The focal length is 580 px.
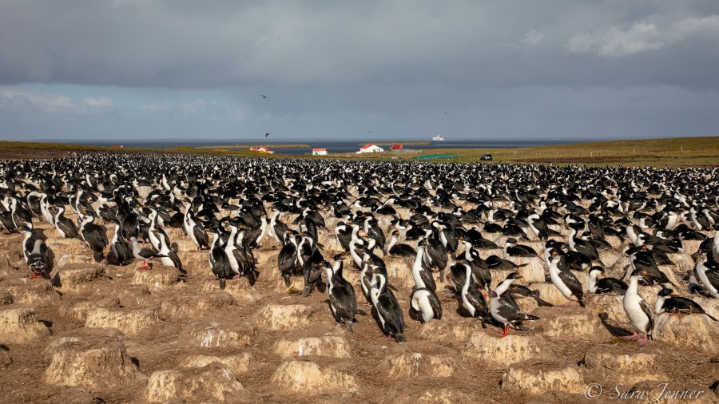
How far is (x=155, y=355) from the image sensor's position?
12094 millimetres

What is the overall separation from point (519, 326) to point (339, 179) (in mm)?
36040

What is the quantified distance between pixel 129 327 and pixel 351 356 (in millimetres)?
5238

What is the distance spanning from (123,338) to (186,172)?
133ft

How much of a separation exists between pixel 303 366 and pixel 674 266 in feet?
47.8

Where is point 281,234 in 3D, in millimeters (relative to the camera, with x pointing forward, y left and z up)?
(21391, 2896, -1203)

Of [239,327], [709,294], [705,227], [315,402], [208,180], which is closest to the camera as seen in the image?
[315,402]

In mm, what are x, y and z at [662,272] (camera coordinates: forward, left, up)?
(17234, -9082, -2118)

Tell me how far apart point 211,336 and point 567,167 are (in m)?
63.6

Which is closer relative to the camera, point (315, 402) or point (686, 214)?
point (315, 402)

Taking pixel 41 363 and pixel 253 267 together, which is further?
pixel 253 267

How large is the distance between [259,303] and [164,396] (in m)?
5.85

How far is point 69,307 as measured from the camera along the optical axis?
48.3 ft

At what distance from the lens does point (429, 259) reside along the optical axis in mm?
18109

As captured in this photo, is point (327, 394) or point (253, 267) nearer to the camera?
point (327, 394)

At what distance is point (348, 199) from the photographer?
35.2m

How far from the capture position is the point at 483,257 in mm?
20828

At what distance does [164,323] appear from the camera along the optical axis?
1390 cm

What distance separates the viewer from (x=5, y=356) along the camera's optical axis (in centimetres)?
1175

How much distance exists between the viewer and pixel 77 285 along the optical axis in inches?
642

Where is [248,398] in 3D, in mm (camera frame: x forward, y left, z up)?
(10156, 1953, -3476)

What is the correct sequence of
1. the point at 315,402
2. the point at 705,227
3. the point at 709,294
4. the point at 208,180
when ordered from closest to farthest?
the point at 315,402 → the point at 709,294 → the point at 705,227 → the point at 208,180

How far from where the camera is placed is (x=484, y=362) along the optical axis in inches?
466
